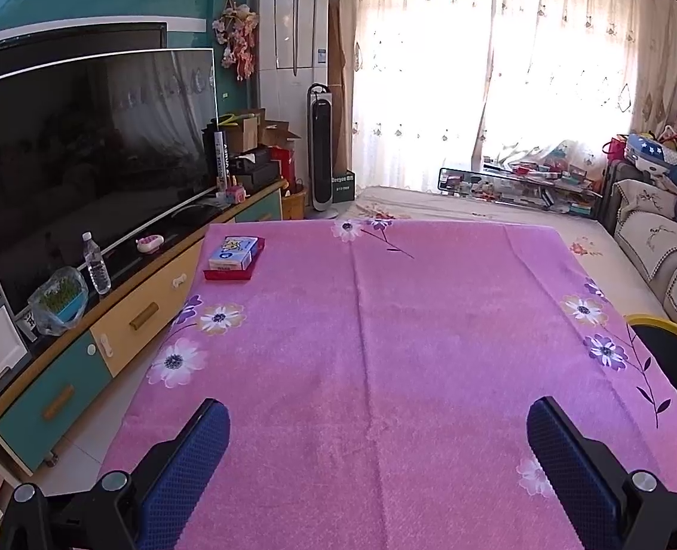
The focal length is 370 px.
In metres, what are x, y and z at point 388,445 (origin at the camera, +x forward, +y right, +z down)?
(0.276, 0.039, 0.139)

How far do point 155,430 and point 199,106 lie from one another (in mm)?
1946

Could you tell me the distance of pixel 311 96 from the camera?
7.449ft

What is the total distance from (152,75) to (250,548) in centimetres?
186.8

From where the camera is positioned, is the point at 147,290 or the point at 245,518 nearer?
the point at 245,518

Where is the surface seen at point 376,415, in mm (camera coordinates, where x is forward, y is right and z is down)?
(303, 32, 122)

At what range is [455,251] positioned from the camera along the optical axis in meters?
0.561

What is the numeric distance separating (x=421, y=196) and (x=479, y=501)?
2.433m

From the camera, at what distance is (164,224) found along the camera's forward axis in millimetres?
1640

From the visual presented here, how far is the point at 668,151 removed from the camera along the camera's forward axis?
1610 millimetres

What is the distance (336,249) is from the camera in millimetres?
570

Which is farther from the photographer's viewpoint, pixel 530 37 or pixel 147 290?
pixel 530 37

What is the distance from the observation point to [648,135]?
6.430ft

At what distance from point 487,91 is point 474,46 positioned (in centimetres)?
37.9

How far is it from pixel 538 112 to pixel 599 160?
630 millimetres

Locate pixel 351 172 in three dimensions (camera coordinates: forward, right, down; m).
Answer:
(2.842, 0.090, -0.810)

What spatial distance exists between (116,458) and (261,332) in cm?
21.3

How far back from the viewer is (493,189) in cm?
250.4

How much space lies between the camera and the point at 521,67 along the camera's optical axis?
7.397ft

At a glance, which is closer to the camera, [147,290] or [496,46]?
[147,290]

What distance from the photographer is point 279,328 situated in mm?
415

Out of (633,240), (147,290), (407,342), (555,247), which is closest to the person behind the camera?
(407,342)

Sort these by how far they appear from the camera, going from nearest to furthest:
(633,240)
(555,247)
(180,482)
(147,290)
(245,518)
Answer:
1. (180,482)
2. (245,518)
3. (555,247)
4. (147,290)
5. (633,240)
